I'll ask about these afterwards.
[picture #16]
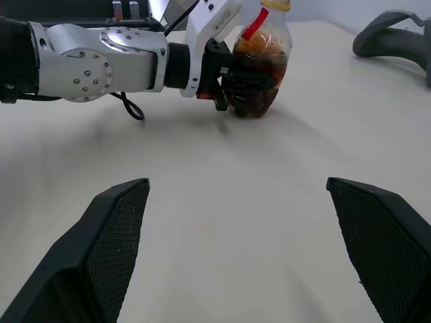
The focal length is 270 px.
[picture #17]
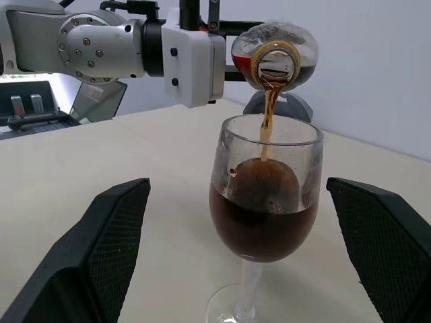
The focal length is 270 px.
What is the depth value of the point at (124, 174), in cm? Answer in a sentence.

Relative to the camera, the point at (124, 174) sits at a depth of 42.0 cm.

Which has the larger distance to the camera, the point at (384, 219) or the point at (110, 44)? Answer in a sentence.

Measured from the camera, the farther of the point at (384, 219) and the point at (110, 44) is the point at (110, 44).

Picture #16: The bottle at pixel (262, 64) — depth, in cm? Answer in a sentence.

Along the camera's viewing axis, the bottle at pixel (262, 64) is 30.7 cm out.

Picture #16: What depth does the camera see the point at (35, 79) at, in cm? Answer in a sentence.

Seen from the camera, the point at (35, 79) lies at a depth of 23.2 cm.

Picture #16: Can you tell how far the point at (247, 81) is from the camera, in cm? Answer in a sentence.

Judging by eye, the point at (247, 81) is 31.2 cm from the camera.

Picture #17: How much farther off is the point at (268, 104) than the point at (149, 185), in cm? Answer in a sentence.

The offset in depth of the point at (268, 104) relative to the point at (149, 185) is 7.4 cm.

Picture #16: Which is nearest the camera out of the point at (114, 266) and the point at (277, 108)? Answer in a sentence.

From the camera's viewpoint, the closer of the point at (114, 266) and the point at (277, 108) is the point at (114, 266).

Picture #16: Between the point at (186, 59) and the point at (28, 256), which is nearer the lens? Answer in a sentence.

Looking at the point at (28, 256) and the point at (186, 59), what sits nearer the lens is the point at (28, 256).

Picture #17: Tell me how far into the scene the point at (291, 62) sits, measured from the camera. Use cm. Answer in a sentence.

Looking through the camera, the point at (291, 62) is about 16.0 cm away.

